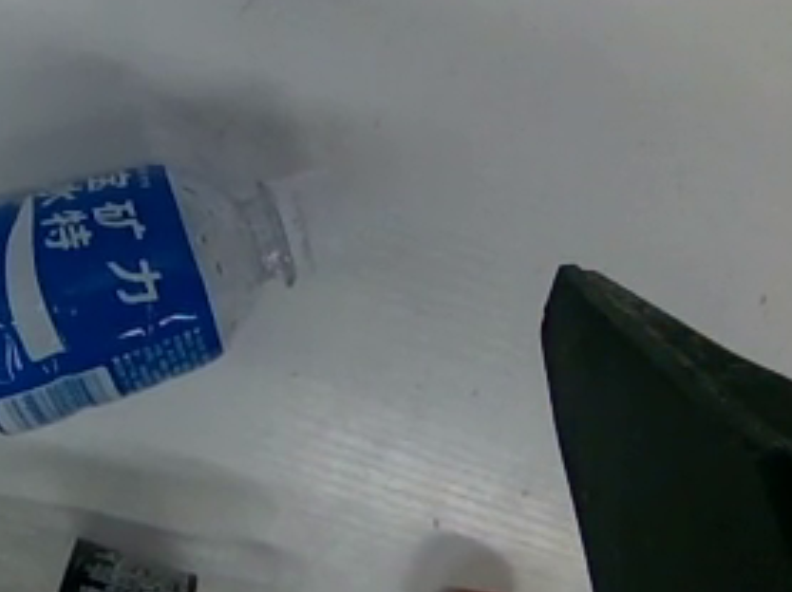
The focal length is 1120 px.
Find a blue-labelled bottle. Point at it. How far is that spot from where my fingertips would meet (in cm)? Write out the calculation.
Where the fingertips would meet: at (238, 277), depth ≈ 14.9 cm
Blue-labelled bottle: at (98, 286), depth ≈ 29.4 cm
Ahead = object depth - fingertip depth = 29.4 - 14.9 = 14.5 cm
Right of the fingertips ≈ -4.3 cm
Down from the fingertips ≈ 1.8 cm
Distance = √(ahead² + right² + down²) = √(14.5² + (-4.3)² + 1.8²) = 15.2 cm
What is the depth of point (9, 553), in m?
0.343
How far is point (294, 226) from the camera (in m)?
0.318
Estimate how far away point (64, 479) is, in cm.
36.9
